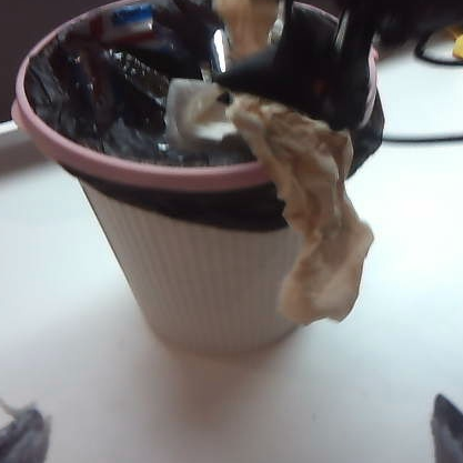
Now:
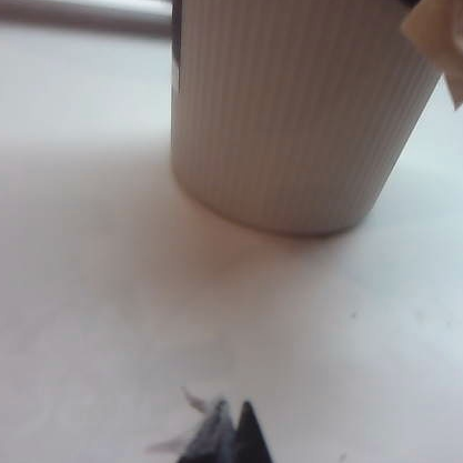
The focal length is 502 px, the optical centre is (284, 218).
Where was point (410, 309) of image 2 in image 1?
[359, 391]
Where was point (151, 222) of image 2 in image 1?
[145, 382]
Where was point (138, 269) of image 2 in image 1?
[147, 435]
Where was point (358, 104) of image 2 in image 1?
[270, 278]
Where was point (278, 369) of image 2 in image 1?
out of view
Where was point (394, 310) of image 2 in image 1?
[347, 397]
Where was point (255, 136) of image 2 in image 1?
[201, 314]
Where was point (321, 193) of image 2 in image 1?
[267, 324]
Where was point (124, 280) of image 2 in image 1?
[140, 450]
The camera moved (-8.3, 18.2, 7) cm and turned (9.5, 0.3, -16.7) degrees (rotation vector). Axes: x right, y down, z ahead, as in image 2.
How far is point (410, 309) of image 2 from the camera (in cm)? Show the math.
In image 1: (359, 391)
Lens distortion: small
Corrected for the turn = (359, 391) rotated by (-9.5, -0.3, 16.7) degrees = (292, 505)
Parallax in y = 505 - 309 = 196 px
Pixels from centre = 505 - 218 = 287 px
Depth = (focal length · move down - pixels from centre · move ahead) / parallax = (502 · 18.2 - 287 · 7) / 196 = (9136.4 - 2009) / 196 = 7127.4 / 196 = 36.4 cm
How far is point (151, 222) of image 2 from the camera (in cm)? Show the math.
In image 1: (145, 382)
Lens distortion: small
Corrected for the turn = (145, 382) rotated by (-9.5, -0.3, 16.7) degrees = (77, 427)
Parallax in y = 427 - 222 = 205 px
Pixels from centre = 427 - 218 = 209 px
Depth = (focal length · move down - pixels from centre · move ahead) / parallax = (502 · 18.2 - 209 · 7) / 205 = (9136.4 - 1463) / 205 = 7673.4 / 205 = 37.4 cm
